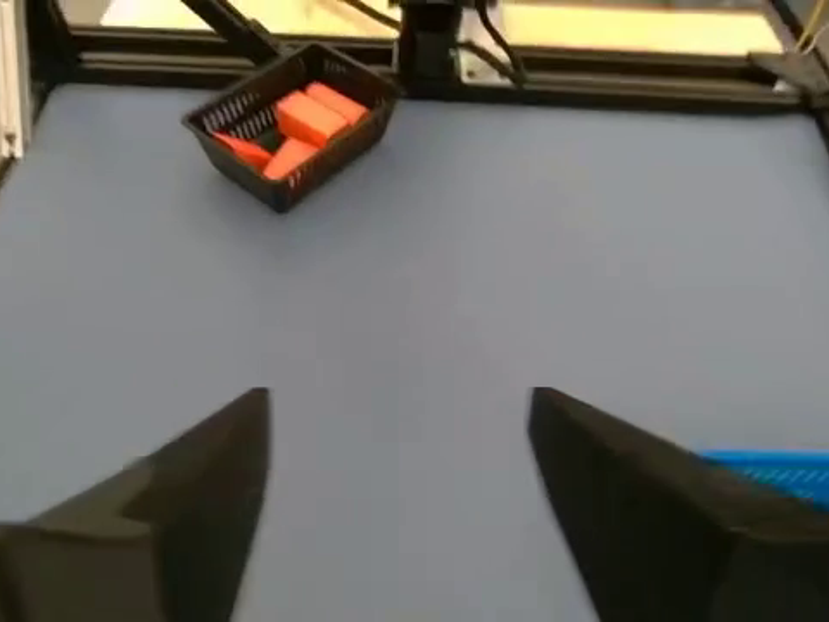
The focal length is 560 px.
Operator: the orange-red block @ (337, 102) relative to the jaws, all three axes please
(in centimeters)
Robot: left 1.9cm, up 5.7cm, forward 41.1cm
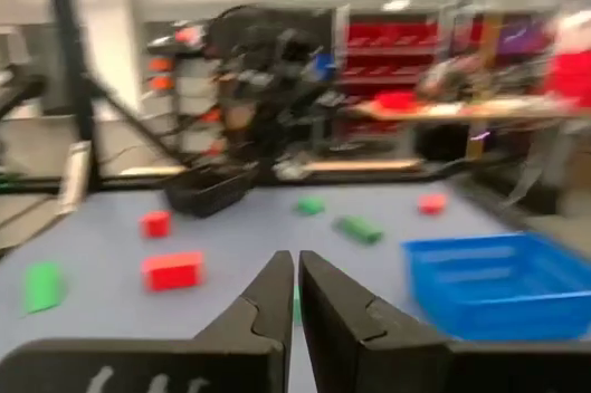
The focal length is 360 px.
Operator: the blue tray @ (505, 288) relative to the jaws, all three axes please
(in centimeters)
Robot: right 25.6cm, down 16.8cm, forward 23.6cm
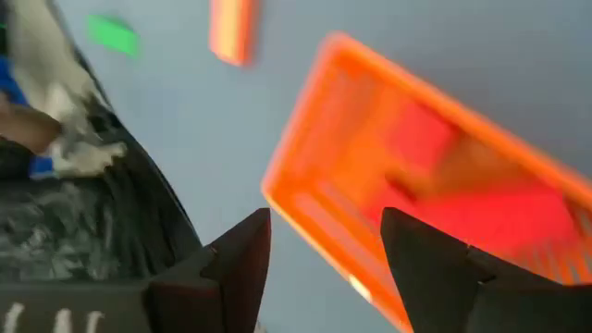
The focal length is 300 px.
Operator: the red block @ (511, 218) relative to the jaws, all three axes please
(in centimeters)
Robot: right 9.4cm, down 1.8cm, forward 3.1cm
